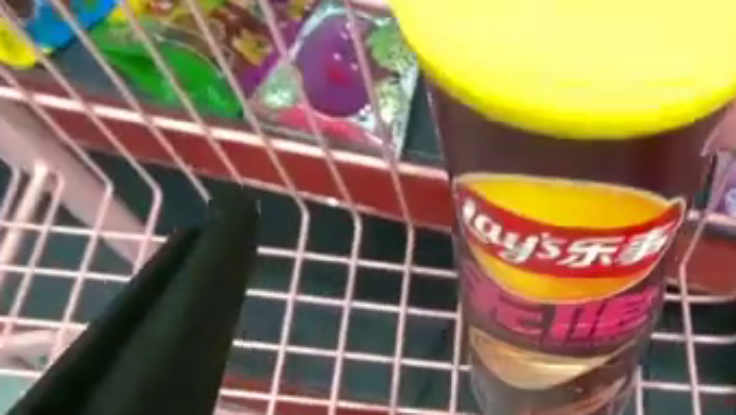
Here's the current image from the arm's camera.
Looking through the camera, pixel (x=667, y=159) is about 4.3 inches away.
Measured from the camera, pixel (x=470, y=90) is 4.2 inches away.
Looking through the camera, the can near (x=585, y=279) is about 5.6 inches away.
The image puts pixel (x=472, y=124) at a depth of 4.5 inches.
Pixel (x=476, y=20) has a depth from the camera of 4.4 inches.
Pixel (x=192, y=342) sits 4.1 inches from the camera.
From the lens, pixel (x=637, y=222) is about 4.9 inches away.
Between the can near (x=585, y=279) and pixel (x=470, y=90), the distance is 2.2 inches.
